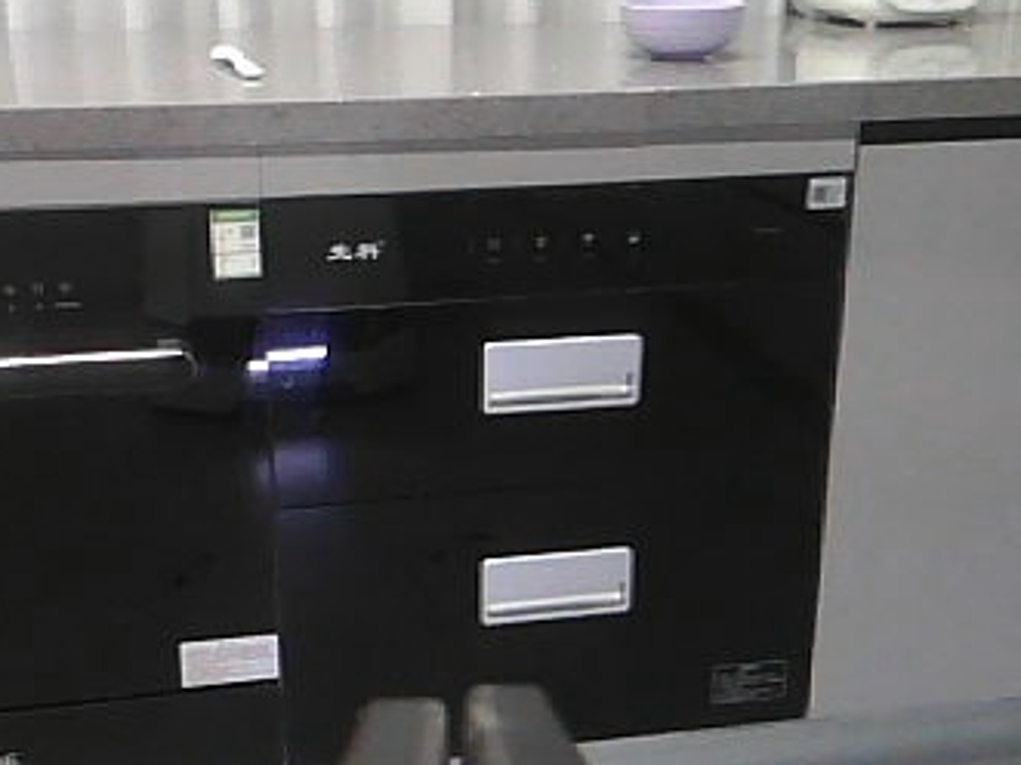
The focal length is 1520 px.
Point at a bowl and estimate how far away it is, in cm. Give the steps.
Pixel: (667, 26)
Edge pixels: (627, 29), (735, 29)
Size in the image = 735 - 627 = 108 px
Actual size: about 11.0 cm
Depth = focal length * actual size / size in the image = 1520 * 11.0 / 108 = 154.8 cm
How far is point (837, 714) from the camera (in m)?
1.714
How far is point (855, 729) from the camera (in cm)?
173.6
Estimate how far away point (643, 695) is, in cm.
165.6
